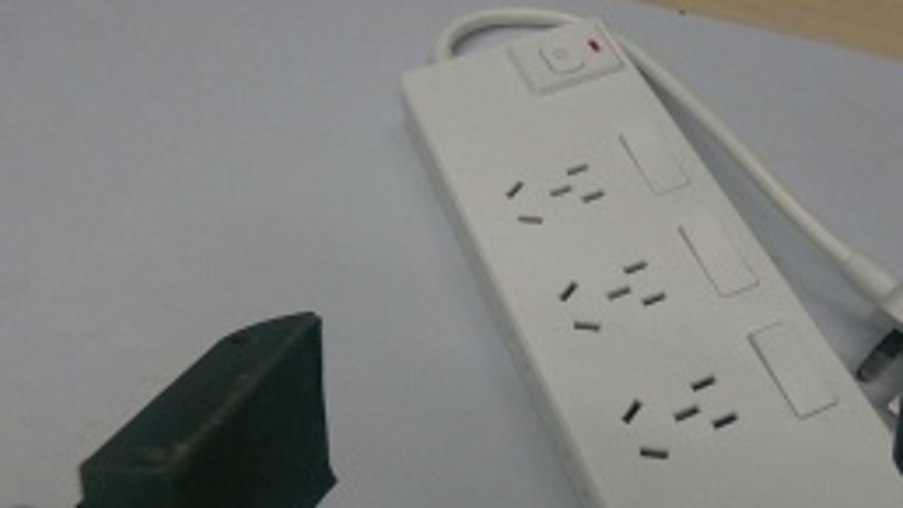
- Which is farther out, the square power button at <561, 57> or the power strip at <719, 432>?
1. the power strip
2. the square power button
- 2.
- Tell me if the square power button at <561, 57> is wider than 2 inches.
1. Yes
2. No
- 2.
